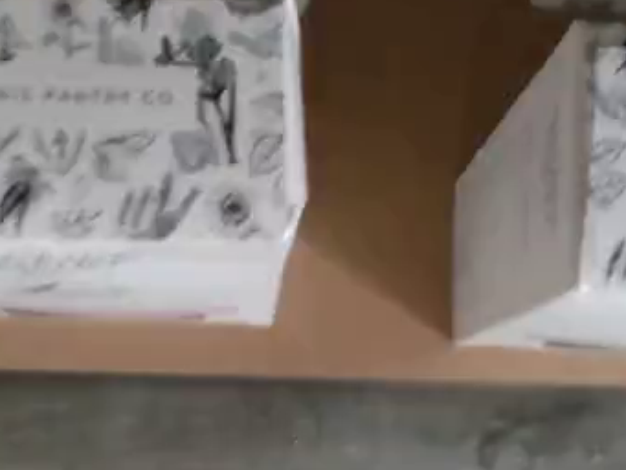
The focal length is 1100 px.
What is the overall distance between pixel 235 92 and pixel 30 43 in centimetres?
4.7

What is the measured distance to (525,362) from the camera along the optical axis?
42.3cm

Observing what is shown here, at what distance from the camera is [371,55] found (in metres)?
0.45

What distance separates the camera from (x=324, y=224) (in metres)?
0.43

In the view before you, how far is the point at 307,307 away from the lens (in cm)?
42.7

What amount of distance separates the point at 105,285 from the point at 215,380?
0.19 metres

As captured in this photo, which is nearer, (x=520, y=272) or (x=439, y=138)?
(x=520, y=272)

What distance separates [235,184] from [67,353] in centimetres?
19.7

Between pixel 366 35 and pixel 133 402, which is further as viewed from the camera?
pixel 133 402

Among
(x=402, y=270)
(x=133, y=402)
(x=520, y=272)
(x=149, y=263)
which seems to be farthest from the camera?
(x=133, y=402)

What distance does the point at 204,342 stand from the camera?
1.377 ft

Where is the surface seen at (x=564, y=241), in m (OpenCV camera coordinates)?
(0.060, 0.002, 0.264)

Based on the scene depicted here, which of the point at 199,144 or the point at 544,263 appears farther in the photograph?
the point at 544,263

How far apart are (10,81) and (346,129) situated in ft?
0.69

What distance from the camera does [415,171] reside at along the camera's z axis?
43.9cm

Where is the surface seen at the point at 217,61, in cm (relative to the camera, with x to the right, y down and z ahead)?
(-2.1, -3.9, 24.9)

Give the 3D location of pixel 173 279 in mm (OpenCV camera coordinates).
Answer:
(-37, 12, 296)

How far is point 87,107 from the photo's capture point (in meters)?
0.25

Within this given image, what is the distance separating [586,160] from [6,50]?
0.434 ft

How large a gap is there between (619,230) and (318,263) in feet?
0.64

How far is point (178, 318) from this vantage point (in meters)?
0.41

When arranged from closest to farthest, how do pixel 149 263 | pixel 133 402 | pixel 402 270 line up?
pixel 149 263
pixel 402 270
pixel 133 402

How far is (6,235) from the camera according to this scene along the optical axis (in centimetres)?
24.5
